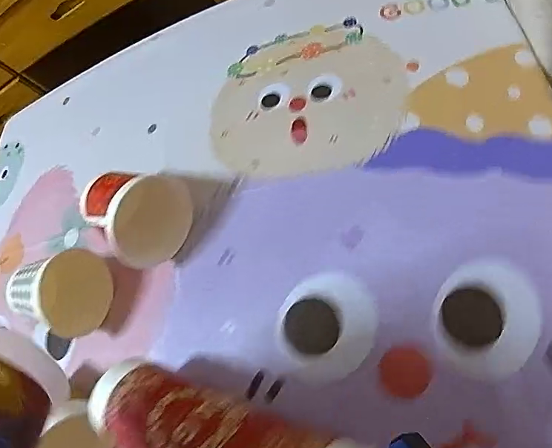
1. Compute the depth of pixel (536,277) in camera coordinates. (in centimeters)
Somewhere near 27.8 cm.
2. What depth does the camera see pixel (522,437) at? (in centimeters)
About 24.2 cm.
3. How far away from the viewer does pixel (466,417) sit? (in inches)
About 10.3 in from the camera.
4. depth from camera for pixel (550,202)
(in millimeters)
294 mm.
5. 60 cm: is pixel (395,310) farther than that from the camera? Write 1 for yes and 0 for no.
0
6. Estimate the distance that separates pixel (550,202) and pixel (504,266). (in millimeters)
About 64 mm.
